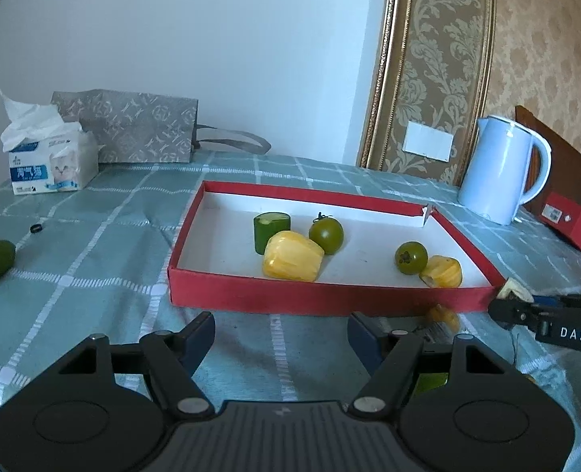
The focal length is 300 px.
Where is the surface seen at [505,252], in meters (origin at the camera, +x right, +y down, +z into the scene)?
(0.364, 0.025, 0.411)

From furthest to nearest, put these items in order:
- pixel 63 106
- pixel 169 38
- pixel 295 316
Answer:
pixel 169 38 > pixel 63 106 > pixel 295 316

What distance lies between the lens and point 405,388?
69 millimetres

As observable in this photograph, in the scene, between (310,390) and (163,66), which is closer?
(310,390)

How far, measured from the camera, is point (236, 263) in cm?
26.5

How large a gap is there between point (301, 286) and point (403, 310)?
9.4 centimetres

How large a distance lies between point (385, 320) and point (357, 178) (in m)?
0.432

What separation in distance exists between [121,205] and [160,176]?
0.393ft

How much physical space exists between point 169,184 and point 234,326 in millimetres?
287

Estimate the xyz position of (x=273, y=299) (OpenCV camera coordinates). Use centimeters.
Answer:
(-1.2, 4.4, 20.6)

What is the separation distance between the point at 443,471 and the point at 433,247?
1.197 ft

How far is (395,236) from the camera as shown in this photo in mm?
371

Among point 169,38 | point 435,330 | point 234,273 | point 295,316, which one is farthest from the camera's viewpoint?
point 169,38

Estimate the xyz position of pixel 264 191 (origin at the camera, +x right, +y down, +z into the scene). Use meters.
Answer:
(-0.032, -0.055, 0.365)

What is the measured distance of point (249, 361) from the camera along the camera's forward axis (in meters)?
0.173

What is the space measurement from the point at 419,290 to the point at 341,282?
2.89 inches

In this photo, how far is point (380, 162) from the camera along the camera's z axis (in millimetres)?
788

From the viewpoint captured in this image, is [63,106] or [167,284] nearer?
[167,284]

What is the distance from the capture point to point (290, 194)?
0.372m

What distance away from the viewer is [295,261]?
244 mm

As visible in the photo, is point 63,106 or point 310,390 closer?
point 310,390

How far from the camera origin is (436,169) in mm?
836

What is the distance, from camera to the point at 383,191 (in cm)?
55.7
